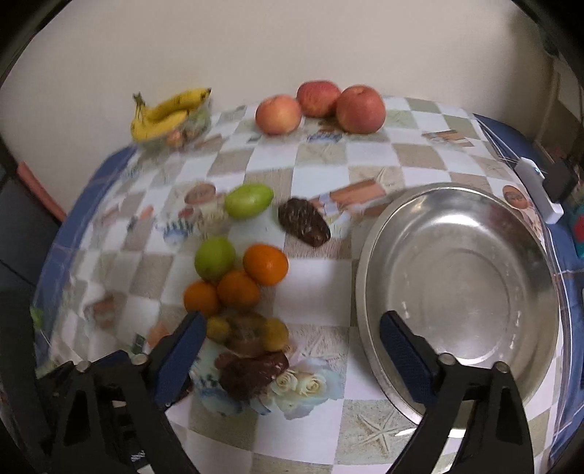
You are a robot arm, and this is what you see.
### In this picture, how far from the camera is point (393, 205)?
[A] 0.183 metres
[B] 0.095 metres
[A]

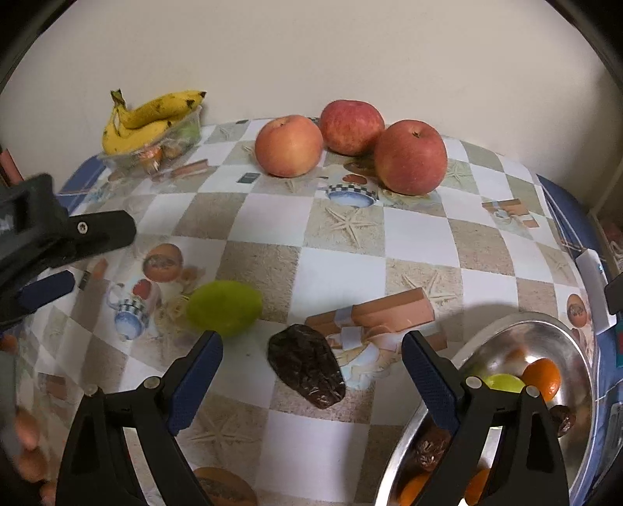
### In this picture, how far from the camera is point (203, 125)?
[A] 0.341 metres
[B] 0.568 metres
[A]

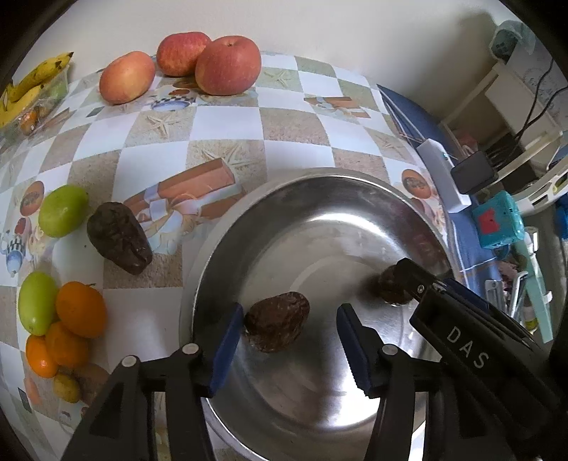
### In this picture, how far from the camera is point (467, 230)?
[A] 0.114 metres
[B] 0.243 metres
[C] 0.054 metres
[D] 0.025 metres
[B]

